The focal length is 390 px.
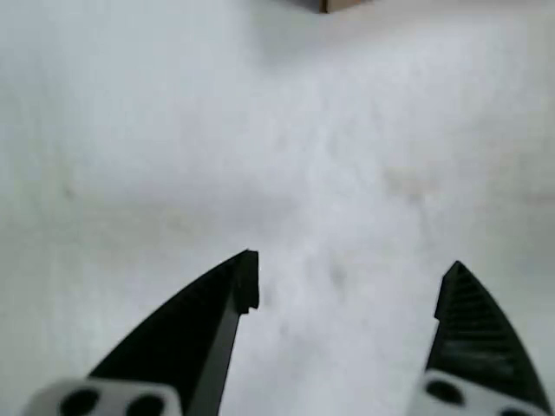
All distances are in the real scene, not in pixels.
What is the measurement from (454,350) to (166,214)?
145mm

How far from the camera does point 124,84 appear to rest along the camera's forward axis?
0.195 meters

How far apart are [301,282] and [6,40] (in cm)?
19.5

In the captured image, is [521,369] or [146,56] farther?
[146,56]

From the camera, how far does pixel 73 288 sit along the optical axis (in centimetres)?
19.7

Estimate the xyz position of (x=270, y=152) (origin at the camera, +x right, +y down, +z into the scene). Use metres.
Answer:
(-0.003, -0.027, 0.189)

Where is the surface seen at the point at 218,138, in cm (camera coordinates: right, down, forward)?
(-2.8, -3.4, 19.1)

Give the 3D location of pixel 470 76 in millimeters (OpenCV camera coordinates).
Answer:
(90, -61, 182)

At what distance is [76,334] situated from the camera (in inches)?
7.78

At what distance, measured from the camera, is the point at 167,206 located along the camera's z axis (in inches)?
7.60

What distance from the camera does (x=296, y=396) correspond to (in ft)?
0.623

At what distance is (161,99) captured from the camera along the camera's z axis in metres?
0.194

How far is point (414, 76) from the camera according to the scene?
184mm

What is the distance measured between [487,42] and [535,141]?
0.166ft

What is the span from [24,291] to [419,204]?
20.0 centimetres

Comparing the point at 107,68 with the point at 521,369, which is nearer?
the point at 521,369

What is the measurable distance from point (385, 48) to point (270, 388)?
0.172 m

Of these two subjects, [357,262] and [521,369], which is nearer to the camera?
[521,369]

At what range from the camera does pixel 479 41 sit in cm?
18.2

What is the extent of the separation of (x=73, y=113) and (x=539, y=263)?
235 mm

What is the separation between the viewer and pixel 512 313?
181mm
